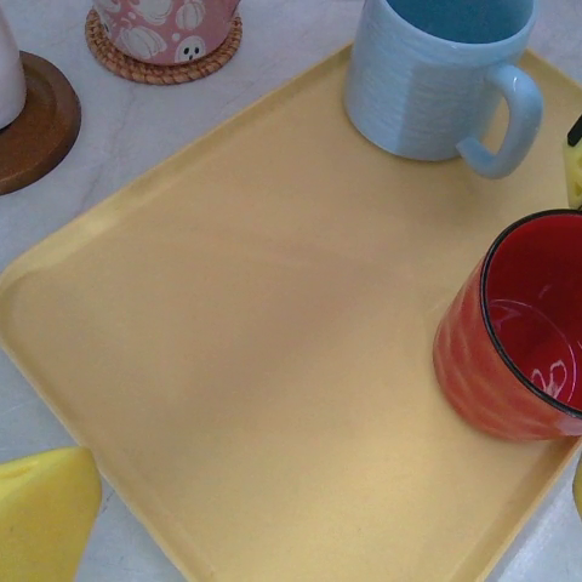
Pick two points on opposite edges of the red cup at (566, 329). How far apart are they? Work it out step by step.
True size ≈ 9.5 cm
Edges: (549, 211), (581, 434)
Apparent size = sqrt((581 - 549)^2 + (434 - 211)^2) = 225 px
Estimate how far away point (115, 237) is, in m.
0.267
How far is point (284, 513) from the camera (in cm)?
22.0
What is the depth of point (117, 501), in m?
0.218
